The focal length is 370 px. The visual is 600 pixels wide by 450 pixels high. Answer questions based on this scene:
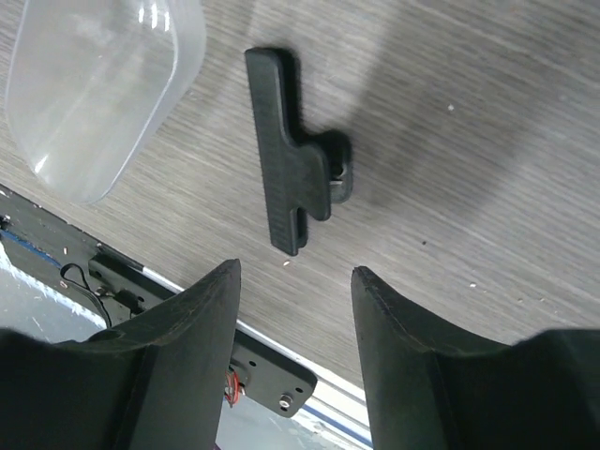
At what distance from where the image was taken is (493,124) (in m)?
0.14

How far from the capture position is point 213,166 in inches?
7.68

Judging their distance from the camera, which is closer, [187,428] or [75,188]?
[187,428]

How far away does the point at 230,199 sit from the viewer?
20.4 centimetres

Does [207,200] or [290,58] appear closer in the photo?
[290,58]

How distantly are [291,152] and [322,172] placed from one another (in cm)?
1.8

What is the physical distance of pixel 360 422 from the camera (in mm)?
290

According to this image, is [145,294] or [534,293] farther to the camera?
[145,294]

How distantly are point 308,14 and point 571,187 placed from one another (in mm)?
119

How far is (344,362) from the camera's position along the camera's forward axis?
253 millimetres

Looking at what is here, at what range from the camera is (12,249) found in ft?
1.09

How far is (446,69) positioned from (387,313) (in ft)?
0.30

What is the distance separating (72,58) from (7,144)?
0.12m

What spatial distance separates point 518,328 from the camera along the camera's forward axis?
0.603ft

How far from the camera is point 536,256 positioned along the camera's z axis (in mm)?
158

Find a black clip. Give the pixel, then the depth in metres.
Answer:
(286,179), 0.168 metres

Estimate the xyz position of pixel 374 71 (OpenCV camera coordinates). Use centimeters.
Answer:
(2.8, -5.8, 13.9)

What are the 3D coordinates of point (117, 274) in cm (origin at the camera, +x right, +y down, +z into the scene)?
(-14.3, 3.9, 28.4)
